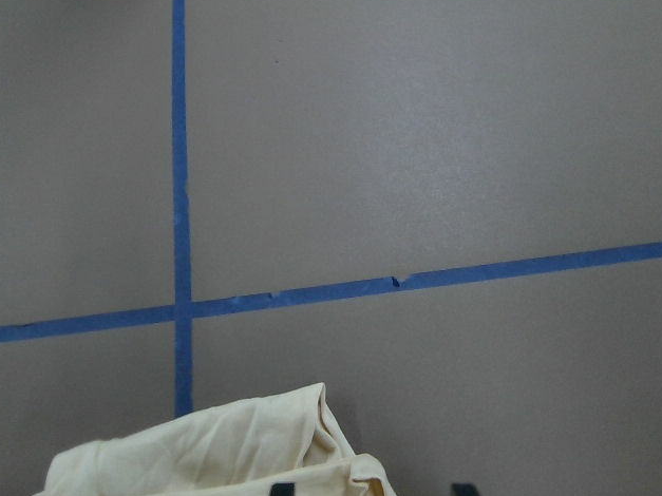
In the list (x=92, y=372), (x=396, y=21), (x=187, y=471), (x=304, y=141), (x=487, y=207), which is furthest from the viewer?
(x=396, y=21)

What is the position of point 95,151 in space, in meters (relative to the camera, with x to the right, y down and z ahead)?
(-0.163, -0.067, 0.338)

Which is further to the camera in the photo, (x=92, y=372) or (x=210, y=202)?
(x=210, y=202)

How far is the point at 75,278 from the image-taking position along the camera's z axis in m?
0.301

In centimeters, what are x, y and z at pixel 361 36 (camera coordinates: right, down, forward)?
(2.4, -16.3, 37.4)

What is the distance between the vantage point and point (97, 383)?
27.6 cm

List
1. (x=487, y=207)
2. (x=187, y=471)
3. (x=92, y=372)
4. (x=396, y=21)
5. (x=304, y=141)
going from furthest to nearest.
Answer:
1. (x=396, y=21)
2. (x=304, y=141)
3. (x=487, y=207)
4. (x=92, y=372)
5. (x=187, y=471)

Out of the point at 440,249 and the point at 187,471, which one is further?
the point at 440,249

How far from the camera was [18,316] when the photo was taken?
0.958ft

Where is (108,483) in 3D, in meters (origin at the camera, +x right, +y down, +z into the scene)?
(-0.107, 0.114, 0.235)

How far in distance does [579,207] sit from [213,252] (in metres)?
0.233

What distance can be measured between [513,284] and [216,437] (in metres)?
0.188

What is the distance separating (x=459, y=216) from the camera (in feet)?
1.018

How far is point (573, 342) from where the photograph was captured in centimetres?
27.8

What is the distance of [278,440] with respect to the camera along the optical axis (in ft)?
0.823

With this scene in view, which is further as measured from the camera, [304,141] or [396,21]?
[396,21]

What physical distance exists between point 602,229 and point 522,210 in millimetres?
50

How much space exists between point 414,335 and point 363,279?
0.044 meters

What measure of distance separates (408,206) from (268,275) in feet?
0.326

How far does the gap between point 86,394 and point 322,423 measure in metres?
0.134

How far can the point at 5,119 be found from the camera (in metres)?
0.351

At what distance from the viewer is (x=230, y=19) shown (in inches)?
15.17

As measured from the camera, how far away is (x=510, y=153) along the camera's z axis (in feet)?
1.076
